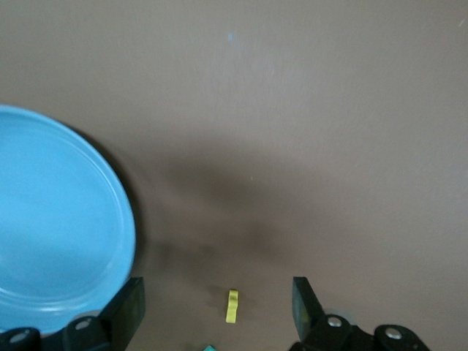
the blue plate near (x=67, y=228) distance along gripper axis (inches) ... 3.6
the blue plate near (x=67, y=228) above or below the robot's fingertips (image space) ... above
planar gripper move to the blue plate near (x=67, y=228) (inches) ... 5.6 left / 0.4 up
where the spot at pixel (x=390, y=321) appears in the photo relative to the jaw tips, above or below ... below
